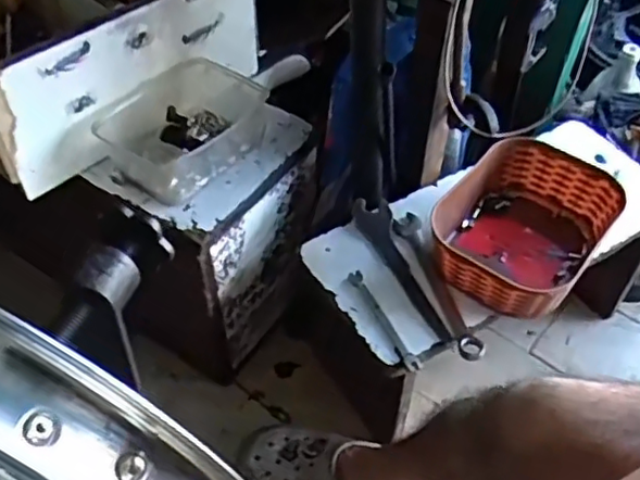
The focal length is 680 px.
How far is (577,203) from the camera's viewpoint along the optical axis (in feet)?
2.634

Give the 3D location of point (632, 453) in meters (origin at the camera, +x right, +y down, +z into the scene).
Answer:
(0.175, 0.119, 0.376)

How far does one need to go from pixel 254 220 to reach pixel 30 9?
1.147 feet

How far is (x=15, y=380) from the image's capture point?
219 millimetres

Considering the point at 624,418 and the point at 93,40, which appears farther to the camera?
the point at 93,40

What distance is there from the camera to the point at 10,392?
0.218 metres

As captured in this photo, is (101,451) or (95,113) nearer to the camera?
(101,451)

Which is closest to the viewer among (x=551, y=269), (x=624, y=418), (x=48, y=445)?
(x=48, y=445)

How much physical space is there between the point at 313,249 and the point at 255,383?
0.260m

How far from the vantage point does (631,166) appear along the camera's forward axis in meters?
0.875

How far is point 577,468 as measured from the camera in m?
0.386

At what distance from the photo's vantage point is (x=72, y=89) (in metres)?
0.705

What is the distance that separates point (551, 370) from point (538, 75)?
1.535 feet

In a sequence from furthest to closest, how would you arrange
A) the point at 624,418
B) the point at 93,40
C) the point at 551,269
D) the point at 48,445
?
1. the point at 551,269
2. the point at 93,40
3. the point at 624,418
4. the point at 48,445

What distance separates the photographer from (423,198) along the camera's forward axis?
82.1 centimetres

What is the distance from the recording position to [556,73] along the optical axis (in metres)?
1.075

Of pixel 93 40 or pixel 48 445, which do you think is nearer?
pixel 48 445

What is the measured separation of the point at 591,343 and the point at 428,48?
51.9cm

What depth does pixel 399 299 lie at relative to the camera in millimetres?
728

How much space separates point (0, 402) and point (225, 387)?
0.732 metres

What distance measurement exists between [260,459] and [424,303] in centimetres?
27.9

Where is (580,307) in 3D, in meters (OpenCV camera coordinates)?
(0.390, 0.102, 1.008)

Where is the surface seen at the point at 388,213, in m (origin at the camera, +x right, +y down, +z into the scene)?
(0.083, -0.032, 0.817)
